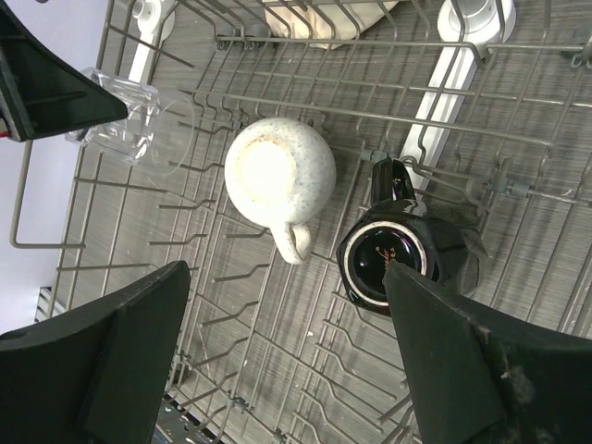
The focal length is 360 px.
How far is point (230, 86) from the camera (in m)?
0.49
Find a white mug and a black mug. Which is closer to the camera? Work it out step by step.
White mug: at (280, 162), depth ≈ 28.2 cm
Black mug: at (430, 238), depth ≈ 18.8 cm
Compare the depths: 18.8 < 28.2
Closer: black mug
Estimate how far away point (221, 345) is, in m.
0.48
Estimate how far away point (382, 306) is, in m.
0.20
